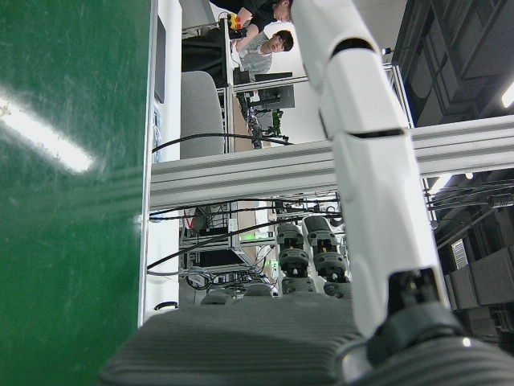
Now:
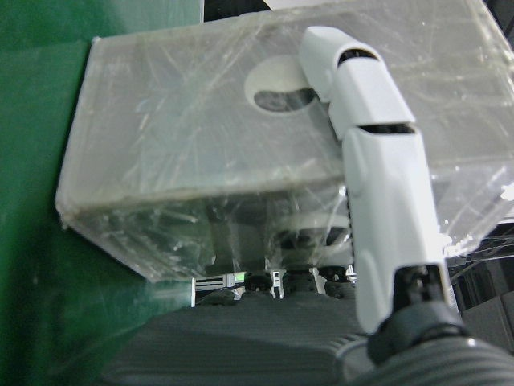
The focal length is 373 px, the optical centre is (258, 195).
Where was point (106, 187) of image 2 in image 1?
out of view
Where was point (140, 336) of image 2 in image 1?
on the gripper
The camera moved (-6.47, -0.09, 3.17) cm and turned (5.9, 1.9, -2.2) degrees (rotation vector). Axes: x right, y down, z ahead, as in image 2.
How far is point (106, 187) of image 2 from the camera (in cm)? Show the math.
In image 1: out of view, so can't triangulate
Depth by eye ≈ 10.0 cm
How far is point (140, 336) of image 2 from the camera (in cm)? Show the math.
In image 1: it moves with the camera, so can't triangulate
Depth by eye ≈ 8.6 cm
